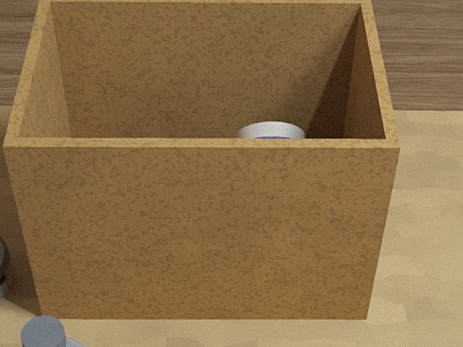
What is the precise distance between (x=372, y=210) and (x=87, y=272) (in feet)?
0.828

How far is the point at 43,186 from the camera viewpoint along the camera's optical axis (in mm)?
708

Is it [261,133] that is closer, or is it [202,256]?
[202,256]

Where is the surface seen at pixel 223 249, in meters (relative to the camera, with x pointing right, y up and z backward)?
(-0.006, -0.065, -0.765)

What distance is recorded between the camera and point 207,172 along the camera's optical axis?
27.51 inches

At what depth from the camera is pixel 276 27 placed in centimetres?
83.4

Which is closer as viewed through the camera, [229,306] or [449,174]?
[229,306]

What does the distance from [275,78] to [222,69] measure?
53 millimetres

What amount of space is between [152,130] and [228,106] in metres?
0.085

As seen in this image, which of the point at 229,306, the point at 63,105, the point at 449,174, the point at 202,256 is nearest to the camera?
the point at 202,256

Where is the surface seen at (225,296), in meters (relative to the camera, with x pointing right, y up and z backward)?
(-0.006, -0.110, -0.810)

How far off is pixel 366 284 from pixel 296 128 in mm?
164

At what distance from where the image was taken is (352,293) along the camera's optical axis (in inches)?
31.83

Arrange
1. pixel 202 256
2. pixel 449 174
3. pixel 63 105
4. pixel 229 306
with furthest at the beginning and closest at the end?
pixel 449 174 > pixel 63 105 > pixel 229 306 > pixel 202 256

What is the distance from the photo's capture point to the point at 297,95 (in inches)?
35.11

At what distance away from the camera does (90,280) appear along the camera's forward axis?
79.3 centimetres

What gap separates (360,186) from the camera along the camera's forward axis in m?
0.711

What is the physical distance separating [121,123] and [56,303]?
0.663 feet

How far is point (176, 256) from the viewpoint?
77.1 centimetres

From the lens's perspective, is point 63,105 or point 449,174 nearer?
point 63,105

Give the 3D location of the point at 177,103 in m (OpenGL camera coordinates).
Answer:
(-0.054, 0.070, -0.899)

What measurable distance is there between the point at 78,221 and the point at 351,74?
0.305 metres

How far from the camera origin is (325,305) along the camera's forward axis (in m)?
0.821
